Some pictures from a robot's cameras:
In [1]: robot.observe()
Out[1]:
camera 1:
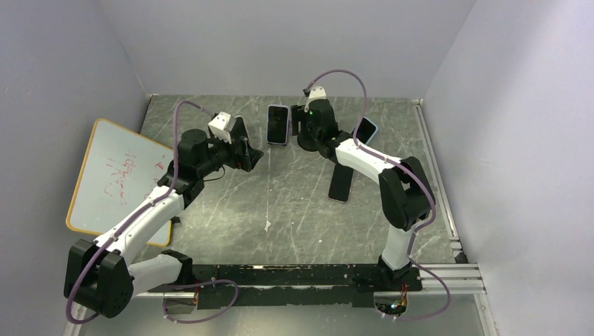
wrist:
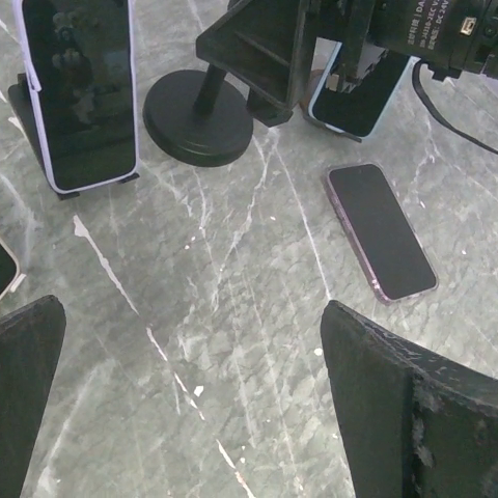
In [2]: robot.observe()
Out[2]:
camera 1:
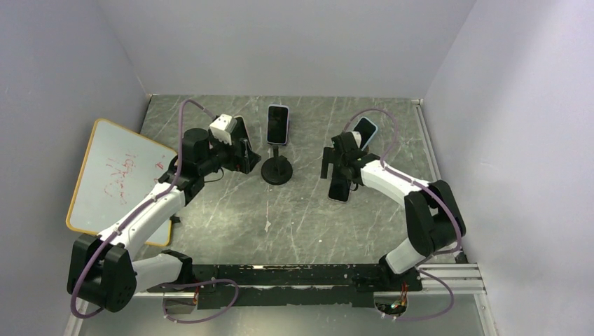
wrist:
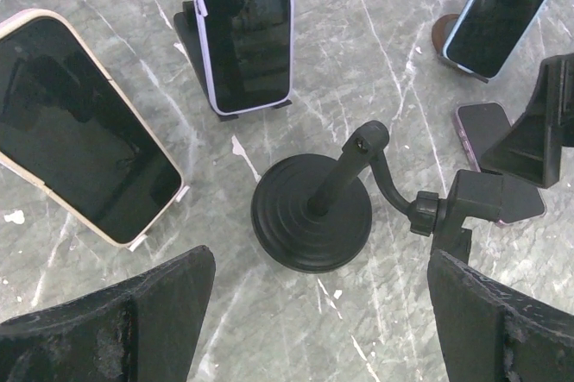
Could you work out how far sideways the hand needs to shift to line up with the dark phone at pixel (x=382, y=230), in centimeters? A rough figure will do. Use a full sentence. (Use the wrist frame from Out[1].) The side offset from the fingertips to the dark phone at pixel (x=382, y=230) works out to 18 centimeters to the right.
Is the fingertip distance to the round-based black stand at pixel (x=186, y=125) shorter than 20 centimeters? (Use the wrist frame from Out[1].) No.
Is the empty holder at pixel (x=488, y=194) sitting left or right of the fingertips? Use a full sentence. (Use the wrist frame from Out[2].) Compared with the jaws, the empty holder at pixel (x=488, y=194) is off to the right.
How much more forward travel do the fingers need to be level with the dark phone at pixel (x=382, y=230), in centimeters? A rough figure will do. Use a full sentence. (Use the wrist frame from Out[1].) The fingertips would draw level with the dark phone at pixel (x=382, y=230) after a forward move of 22 centimeters.
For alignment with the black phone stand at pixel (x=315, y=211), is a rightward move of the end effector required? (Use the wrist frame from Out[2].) No.
